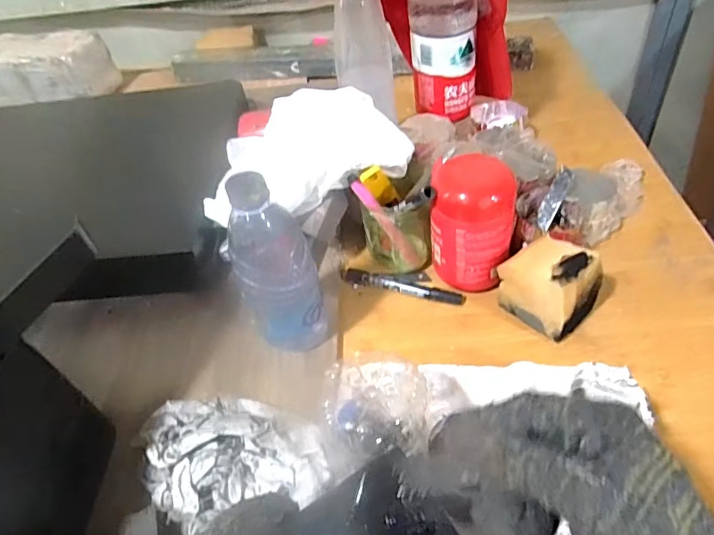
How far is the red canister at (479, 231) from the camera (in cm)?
51.8
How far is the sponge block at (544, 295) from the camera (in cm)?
50.1
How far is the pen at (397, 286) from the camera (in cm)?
56.2
